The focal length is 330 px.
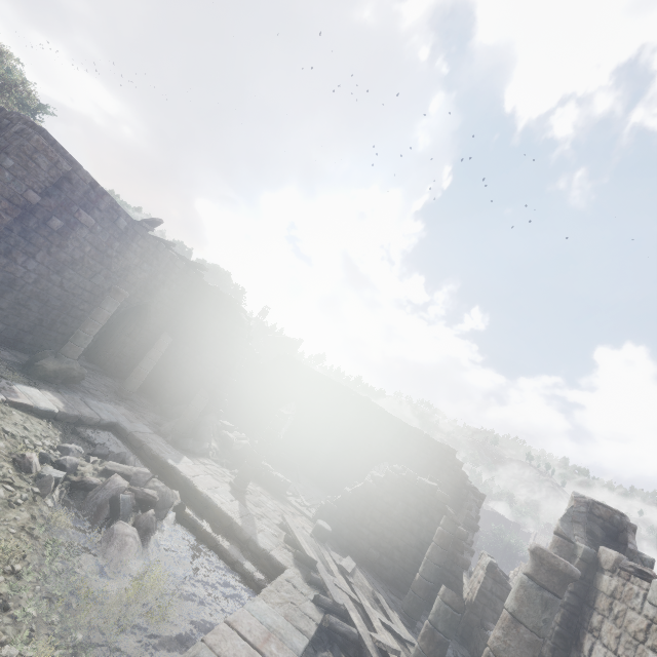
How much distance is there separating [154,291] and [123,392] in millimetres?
5424

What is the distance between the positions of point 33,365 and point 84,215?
5922mm

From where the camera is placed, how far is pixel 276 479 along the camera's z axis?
14828 mm

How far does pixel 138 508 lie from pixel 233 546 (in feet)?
9.24

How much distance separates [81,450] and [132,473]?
5.18 feet

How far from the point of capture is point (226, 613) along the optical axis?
6.43 meters

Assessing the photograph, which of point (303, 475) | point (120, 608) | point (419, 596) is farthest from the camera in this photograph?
point (303, 475)

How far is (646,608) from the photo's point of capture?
5754 mm

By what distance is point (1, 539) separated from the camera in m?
4.73

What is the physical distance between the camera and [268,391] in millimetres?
26609

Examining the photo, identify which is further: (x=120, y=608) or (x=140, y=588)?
(x=140, y=588)

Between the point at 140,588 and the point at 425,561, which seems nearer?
the point at 140,588

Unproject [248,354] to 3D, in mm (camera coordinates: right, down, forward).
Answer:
(-6759, 2224, 27906)

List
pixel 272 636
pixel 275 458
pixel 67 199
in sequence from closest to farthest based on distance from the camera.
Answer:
pixel 272 636
pixel 67 199
pixel 275 458

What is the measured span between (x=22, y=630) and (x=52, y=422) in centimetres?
619

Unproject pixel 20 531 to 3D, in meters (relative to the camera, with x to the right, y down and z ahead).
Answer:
(-4.81, 3.16, 5.12)

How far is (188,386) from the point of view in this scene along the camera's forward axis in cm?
1733

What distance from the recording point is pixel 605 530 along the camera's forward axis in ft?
27.6

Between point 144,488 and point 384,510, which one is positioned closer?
point 144,488

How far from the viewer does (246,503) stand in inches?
453

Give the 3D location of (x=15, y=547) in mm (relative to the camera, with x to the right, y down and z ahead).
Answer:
(-4591, 3219, 4824)

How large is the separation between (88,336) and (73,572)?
8.91 m

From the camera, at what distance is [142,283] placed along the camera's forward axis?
53.5ft
